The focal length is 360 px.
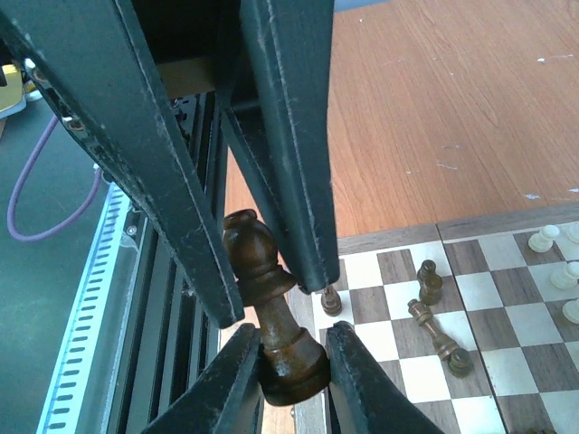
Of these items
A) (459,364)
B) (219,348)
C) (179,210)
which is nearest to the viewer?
(179,210)

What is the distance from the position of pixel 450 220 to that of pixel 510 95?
216 mm

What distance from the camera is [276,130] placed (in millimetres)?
70

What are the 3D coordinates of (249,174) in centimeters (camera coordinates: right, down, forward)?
(-1.2, -1.2, 10.2)

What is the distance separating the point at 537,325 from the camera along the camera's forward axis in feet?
0.87

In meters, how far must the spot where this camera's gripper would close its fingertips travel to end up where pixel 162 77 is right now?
0.09

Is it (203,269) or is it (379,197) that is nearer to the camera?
(203,269)

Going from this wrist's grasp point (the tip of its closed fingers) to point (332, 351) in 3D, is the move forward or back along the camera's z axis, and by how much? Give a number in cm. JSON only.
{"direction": "back", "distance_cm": 2.0}

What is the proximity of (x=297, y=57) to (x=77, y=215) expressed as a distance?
48.8 cm

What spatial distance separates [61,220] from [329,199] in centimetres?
50.7

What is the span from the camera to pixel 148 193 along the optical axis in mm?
61

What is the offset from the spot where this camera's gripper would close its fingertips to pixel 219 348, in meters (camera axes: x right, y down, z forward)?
(-0.066, 0.088, 0.231)

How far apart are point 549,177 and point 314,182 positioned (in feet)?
1.27

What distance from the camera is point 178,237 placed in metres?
0.06

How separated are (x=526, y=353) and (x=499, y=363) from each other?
0.070ft

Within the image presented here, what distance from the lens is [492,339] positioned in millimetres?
265

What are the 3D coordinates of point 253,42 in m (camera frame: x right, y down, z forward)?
(-0.007, -0.033, 0.067)

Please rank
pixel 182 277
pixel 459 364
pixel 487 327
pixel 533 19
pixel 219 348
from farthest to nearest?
pixel 533 19 > pixel 182 277 > pixel 219 348 > pixel 487 327 > pixel 459 364

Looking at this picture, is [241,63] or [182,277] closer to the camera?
[241,63]

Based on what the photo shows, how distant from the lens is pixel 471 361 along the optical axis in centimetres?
26.0

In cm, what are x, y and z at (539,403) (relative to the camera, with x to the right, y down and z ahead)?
(17.0, 12.7, 23.9)

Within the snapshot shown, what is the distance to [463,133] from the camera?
0.41 meters

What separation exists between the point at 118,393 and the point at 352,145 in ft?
1.19

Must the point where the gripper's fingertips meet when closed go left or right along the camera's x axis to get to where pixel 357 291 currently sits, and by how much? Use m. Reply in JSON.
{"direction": "right", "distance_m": 0.058}

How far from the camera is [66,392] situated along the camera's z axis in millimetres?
338

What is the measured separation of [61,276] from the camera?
418 mm

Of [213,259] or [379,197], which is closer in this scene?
[213,259]
